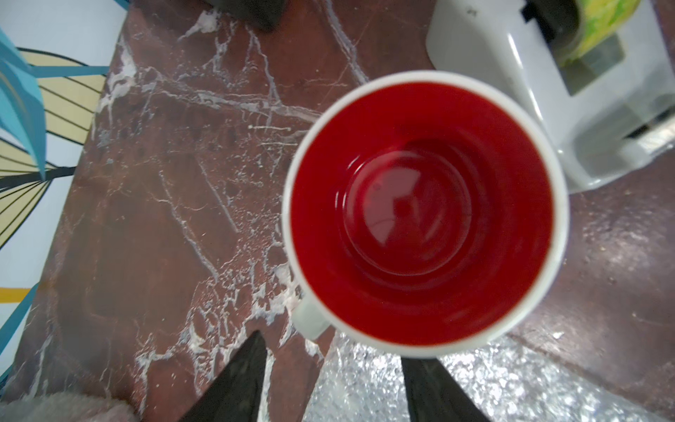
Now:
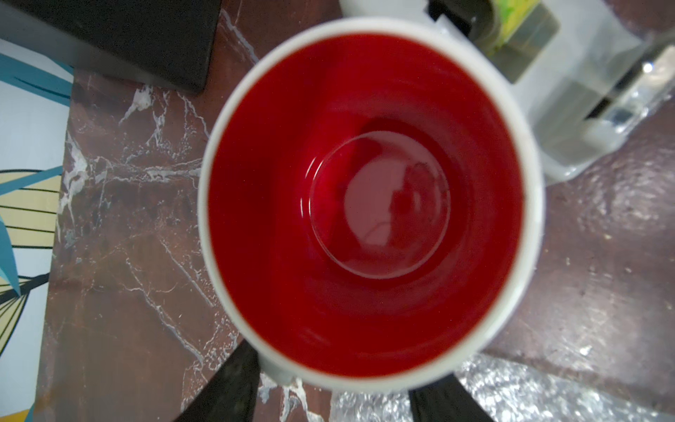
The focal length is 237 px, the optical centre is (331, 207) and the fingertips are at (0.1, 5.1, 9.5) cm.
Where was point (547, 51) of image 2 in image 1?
[609, 74]
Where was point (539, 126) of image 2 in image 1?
[581, 138]
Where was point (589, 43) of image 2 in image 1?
[647, 76]
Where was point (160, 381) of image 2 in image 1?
[171, 288]
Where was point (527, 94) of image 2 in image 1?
[582, 106]
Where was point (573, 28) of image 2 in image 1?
[636, 60]
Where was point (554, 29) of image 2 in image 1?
[620, 58]
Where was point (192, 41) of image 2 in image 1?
out of view
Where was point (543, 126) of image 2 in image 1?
[585, 139]
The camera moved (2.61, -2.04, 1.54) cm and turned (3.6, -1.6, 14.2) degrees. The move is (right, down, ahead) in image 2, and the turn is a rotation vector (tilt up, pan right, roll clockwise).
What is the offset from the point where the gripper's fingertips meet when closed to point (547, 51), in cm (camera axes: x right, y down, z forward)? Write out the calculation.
Match in image 1: (609, 74)
Lens distortion: small, but non-square pixels can throw off triangulation
Depth by eye ≈ 8.3 cm
Right of the camera ≈ 7.6 cm
Down from the camera ≈ -5.1 cm
From the fingertips = (right, down, depth) - fingertips = (7.6, -5.1, 8.3) - (0.1, 5.1, 9.5) = (7.5, -10.2, -1.2) cm
Between the fingers? no
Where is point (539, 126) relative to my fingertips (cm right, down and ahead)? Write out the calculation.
Match in image 1: (581, 138)
Lens distortion: small
Corrected for the turn = (581, 138) rotated by (-3.6, 1.6, -14.2) degrees = (566, 92)
Disparity in y = 92 - 126 = -34 px
Pixels from centre = 92 - 207 = -115 px
Depth = (focal length × move down - pixels from centre × move ahead) / disparity = (237 × (-2.04) - (-115) × 1.54) / (-34) = (-483.48 - (-177.1)) / (-34) = -306.38 / (-34) = 9.0 cm
Right of the camera ≈ 7.9 cm
Down from the camera ≈ -2.9 cm
From the fingertips = (right, down, depth) - fingertips = (7.9, -2.9, 9.0) - (0.1, 5.1, 9.5) = (7.8, -8.0, -0.5) cm
Between the fingers? no
